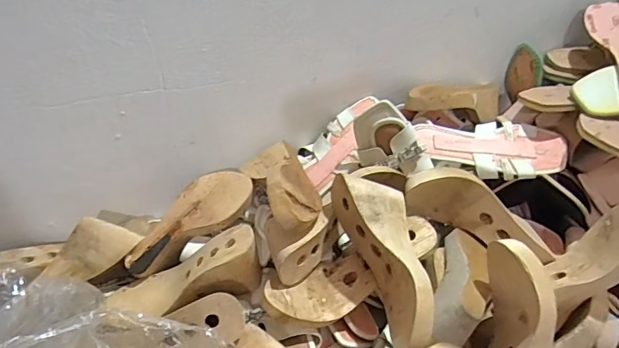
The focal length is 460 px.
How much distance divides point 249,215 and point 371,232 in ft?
0.68

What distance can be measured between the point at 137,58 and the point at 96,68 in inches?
2.09

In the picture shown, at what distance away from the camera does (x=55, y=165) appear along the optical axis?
0.63 m

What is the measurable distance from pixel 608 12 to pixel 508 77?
172 mm

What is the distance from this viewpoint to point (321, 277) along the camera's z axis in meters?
0.59

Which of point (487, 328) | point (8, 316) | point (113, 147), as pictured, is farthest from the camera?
point (113, 147)

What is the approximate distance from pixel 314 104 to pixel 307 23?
12.9 cm

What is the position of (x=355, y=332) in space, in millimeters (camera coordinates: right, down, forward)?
(58, 199, 573)

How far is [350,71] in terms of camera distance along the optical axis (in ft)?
2.32

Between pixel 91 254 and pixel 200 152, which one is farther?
pixel 200 152

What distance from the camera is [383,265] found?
1.778ft

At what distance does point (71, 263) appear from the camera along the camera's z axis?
603 millimetres

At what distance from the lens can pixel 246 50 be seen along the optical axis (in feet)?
2.10

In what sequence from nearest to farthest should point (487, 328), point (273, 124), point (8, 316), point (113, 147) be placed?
point (8, 316) → point (487, 328) → point (113, 147) → point (273, 124)

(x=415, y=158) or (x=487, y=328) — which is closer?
(x=487, y=328)

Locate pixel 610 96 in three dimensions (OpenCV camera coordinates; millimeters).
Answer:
(430, -110, 650)

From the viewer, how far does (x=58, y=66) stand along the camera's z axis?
568 millimetres

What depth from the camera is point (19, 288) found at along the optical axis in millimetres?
553

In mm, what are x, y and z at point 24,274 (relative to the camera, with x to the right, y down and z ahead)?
(-360, 127, 576)

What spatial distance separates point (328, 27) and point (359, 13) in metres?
0.05

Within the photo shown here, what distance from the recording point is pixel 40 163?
2.049ft

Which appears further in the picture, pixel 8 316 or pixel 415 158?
pixel 415 158

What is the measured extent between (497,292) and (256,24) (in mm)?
461
